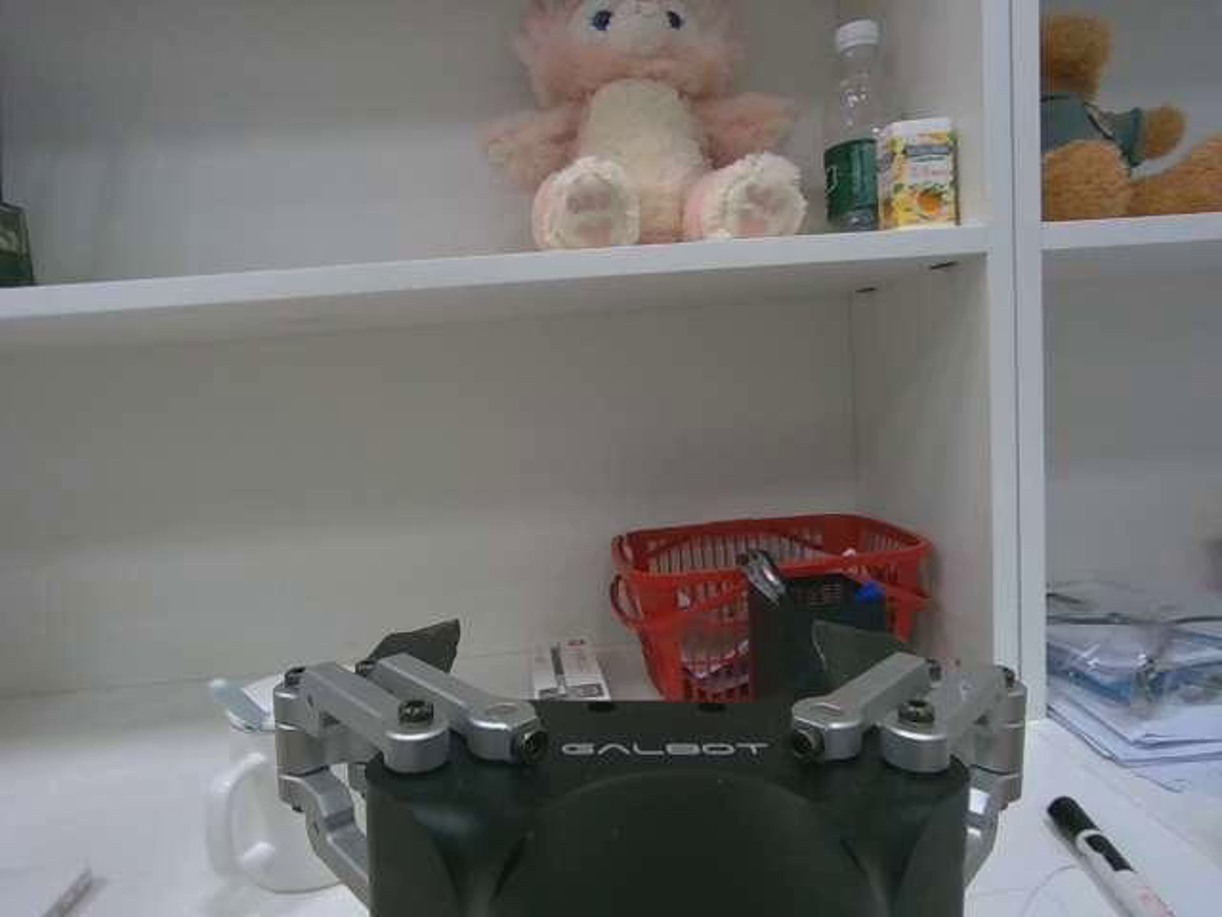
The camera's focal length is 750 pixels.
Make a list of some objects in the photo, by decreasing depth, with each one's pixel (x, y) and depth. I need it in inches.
- small white box: [568, 669], 24.9 in
- plastic water bottle: [860, 109], 22.8 in
- pink plush toy: [636, 136], 22.3 in
- red plastic basket: [684, 593], 22.2 in
- clear plastic bag: [1125, 644], 20.7 in
- yellow drink carton: [917, 159], 20.3 in
- brown teddy bear: [1091, 153], 19.8 in
- white mug: [252, 835], 15.6 in
- black marker pen: [1100, 854], 14.3 in

